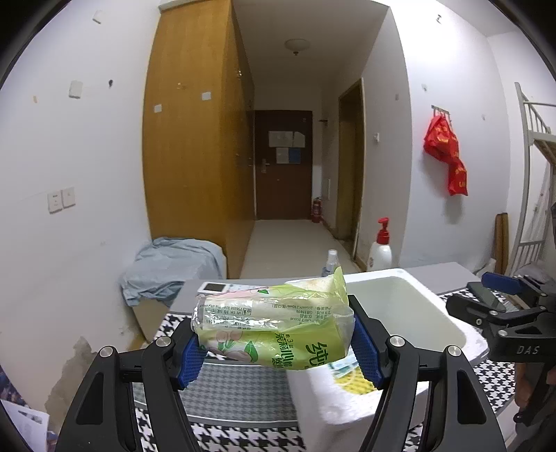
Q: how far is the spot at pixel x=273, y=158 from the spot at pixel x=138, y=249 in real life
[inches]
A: Best guess: 116.5 inches.
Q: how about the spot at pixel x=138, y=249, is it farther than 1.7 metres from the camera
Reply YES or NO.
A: NO.
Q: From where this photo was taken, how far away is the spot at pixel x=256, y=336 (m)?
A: Approximately 0.082 metres.
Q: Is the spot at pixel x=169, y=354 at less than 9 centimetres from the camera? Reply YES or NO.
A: YES.
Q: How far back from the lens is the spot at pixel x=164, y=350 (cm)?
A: Roughly 6.5 centimetres from the viewpoint.
